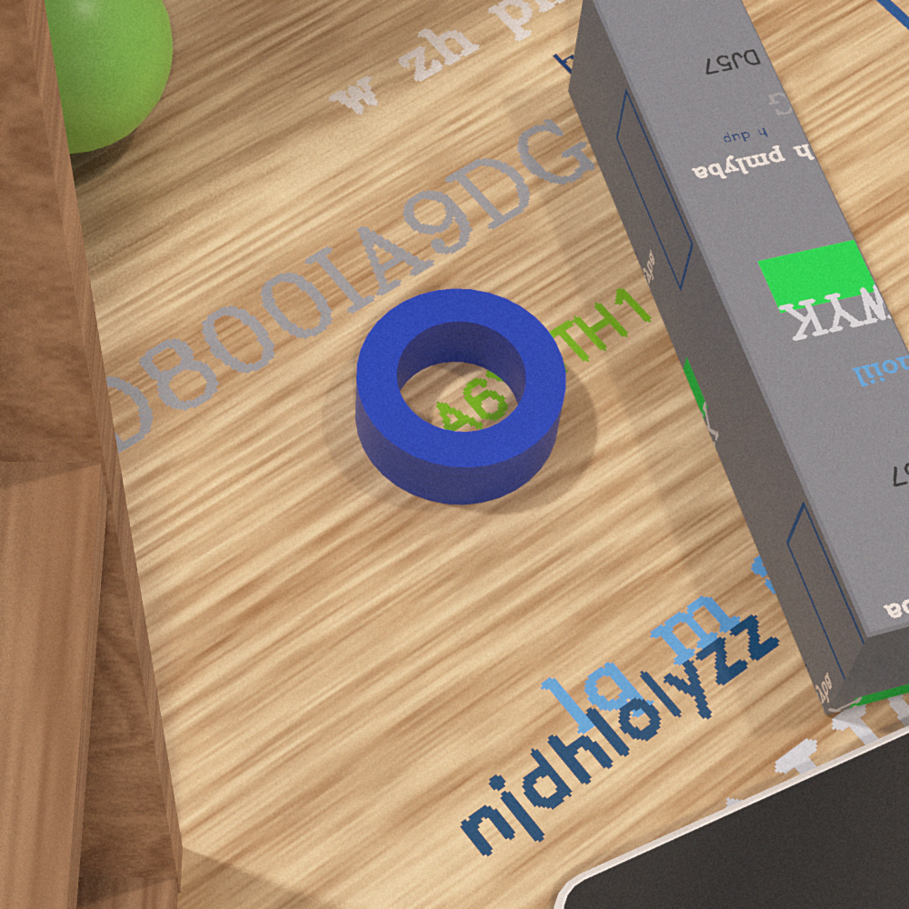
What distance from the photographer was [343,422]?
53.5 cm

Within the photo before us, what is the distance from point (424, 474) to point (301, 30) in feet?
0.506

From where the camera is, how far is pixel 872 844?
47.8cm

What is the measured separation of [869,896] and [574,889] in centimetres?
6.6

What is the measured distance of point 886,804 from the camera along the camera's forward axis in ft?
1.585

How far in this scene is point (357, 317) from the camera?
1.806 feet

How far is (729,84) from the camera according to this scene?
53.8cm

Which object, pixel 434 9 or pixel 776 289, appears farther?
pixel 434 9

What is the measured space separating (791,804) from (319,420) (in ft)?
0.497

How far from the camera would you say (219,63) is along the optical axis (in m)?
0.590

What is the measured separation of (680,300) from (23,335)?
287 mm

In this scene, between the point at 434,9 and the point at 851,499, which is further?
the point at 434,9

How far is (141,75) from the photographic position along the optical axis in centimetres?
54.0

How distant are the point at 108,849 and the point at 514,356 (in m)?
0.162

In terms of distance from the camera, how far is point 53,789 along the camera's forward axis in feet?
0.912

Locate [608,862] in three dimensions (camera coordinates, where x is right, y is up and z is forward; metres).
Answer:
(0.035, -0.091, 0.474)

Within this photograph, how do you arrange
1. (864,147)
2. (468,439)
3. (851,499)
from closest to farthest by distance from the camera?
(851,499), (468,439), (864,147)

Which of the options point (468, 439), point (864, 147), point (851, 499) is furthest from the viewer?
point (864, 147)

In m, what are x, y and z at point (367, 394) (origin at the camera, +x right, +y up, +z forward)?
(-0.021, 0.015, 0.517)

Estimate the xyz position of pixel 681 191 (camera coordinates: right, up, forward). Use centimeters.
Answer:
(5.6, 6.5, 52.0)

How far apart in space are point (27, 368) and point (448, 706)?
0.235 metres

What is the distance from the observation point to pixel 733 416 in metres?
0.517
